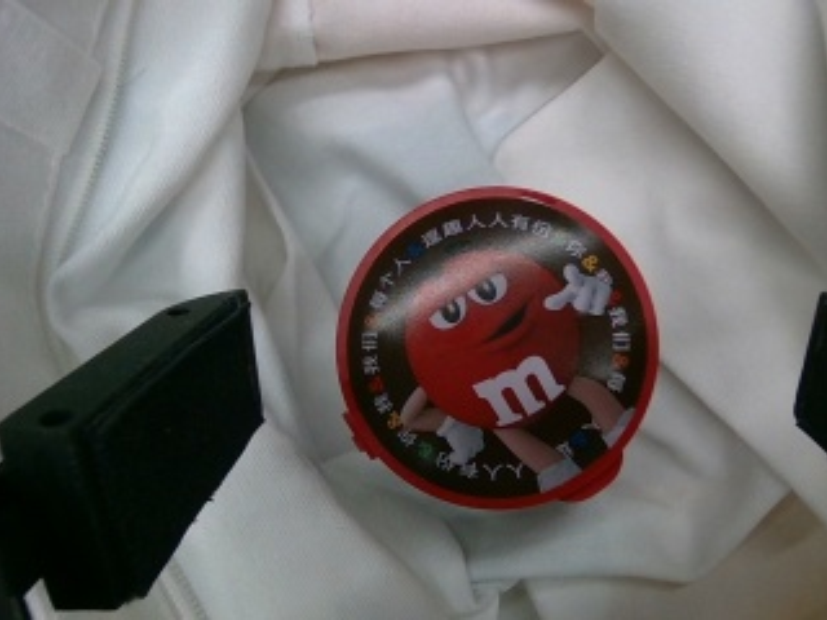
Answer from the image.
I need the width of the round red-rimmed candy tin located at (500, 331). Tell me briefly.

62 mm wide.

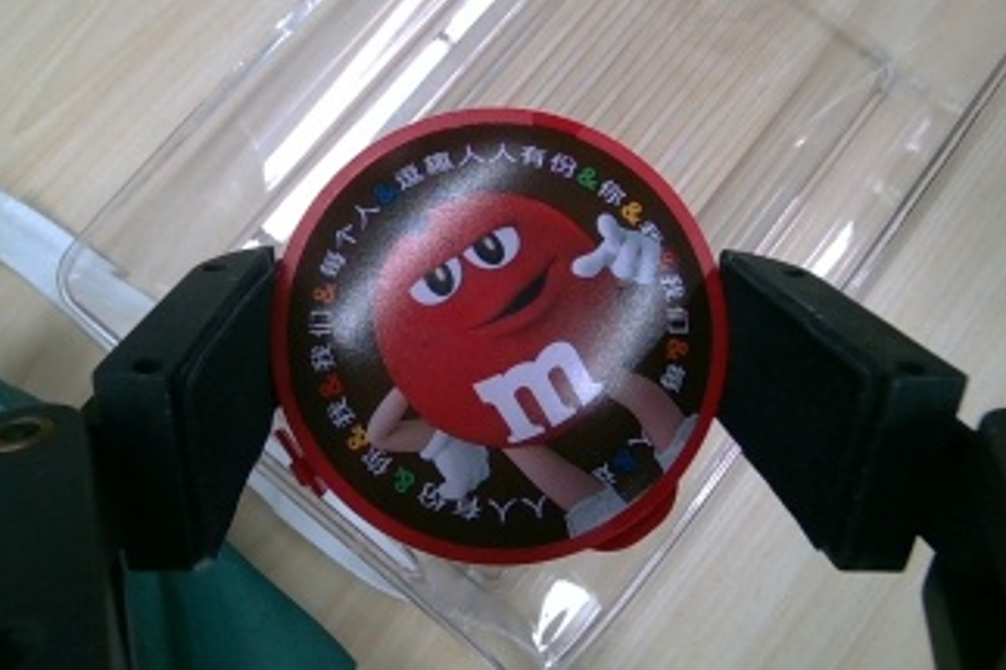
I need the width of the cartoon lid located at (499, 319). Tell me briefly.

58 mm wide.

